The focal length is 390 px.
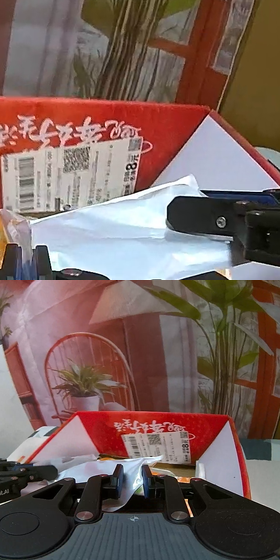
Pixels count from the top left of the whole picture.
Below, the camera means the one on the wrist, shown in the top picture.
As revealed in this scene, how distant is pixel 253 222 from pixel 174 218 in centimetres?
5.2

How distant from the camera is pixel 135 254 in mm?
193

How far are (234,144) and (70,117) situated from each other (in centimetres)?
15.3

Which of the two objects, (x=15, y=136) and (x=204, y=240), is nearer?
(x=204, y=240)

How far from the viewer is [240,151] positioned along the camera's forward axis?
35.2cm

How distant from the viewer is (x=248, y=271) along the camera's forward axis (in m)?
0.299

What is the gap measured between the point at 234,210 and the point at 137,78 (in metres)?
0.454

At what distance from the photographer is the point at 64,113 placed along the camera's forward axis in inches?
12.28

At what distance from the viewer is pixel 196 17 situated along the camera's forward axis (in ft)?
1.986

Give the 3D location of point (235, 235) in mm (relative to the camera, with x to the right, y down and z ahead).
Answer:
(49, 45, 188)

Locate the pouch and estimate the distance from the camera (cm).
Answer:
(115, 232), 20.9 cm

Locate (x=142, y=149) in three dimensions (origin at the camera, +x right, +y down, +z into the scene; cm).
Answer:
(0.3, 0.9, 37.2)

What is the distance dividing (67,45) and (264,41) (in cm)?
35.8

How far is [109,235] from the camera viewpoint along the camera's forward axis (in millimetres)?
205

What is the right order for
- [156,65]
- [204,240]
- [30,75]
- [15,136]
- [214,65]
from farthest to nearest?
[214,65] → [156,65] → [30,75] → [15,136] → [204,240]

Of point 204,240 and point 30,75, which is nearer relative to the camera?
point 204,240

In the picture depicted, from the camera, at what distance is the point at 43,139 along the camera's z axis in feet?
1.029

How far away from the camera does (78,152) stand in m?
0.337
